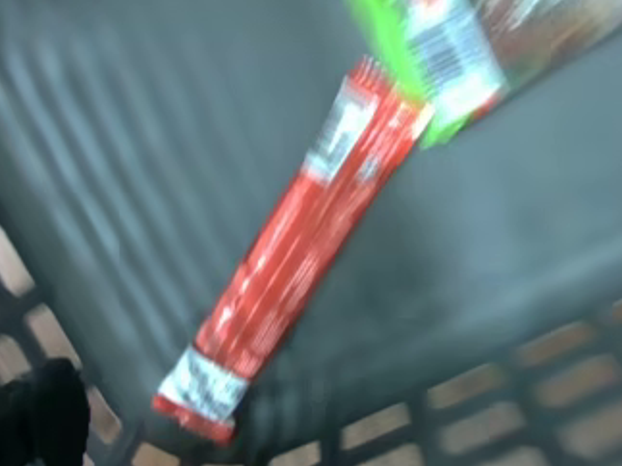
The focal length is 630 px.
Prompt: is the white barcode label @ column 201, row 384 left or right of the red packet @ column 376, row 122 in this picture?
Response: left

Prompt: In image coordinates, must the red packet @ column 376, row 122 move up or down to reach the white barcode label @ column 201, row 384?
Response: down

